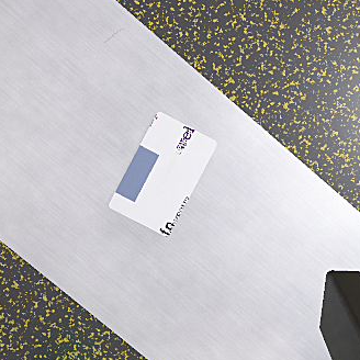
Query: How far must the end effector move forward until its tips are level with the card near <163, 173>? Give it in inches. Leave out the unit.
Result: 9.0
